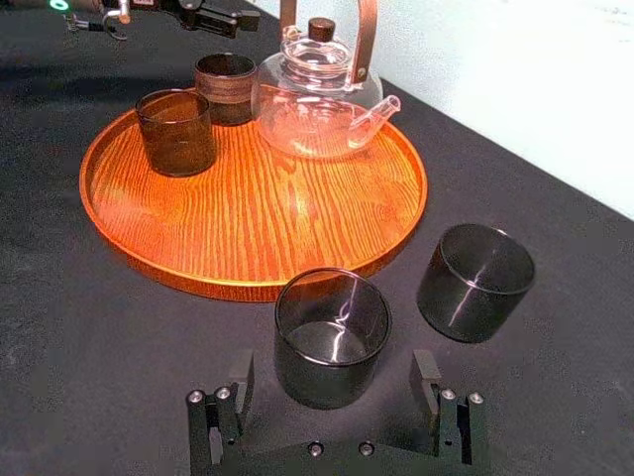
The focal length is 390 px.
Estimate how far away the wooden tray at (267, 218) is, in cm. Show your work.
Real span ≈ 28.9 cm
Opposite edges: (82, 199), (421, 216)
Apparent span = √((421 − 82)² + (216 − 199)²) = 339 px
Depth = focal length × real span / apparent span = 390 × 28.9 / 339 = 33.2 cm
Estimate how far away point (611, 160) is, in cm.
40.1
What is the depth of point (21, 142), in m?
0.40
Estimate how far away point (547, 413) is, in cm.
24.6
